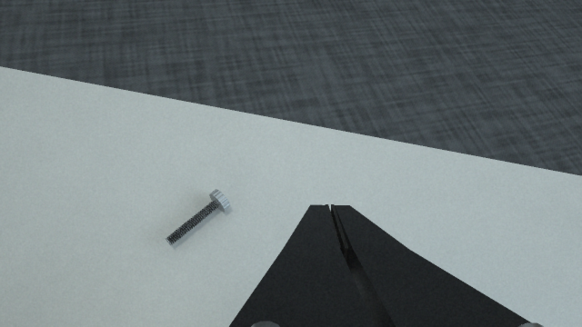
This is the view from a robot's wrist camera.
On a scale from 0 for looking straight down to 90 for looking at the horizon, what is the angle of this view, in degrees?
33°.
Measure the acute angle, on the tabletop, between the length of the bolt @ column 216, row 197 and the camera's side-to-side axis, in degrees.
47°.
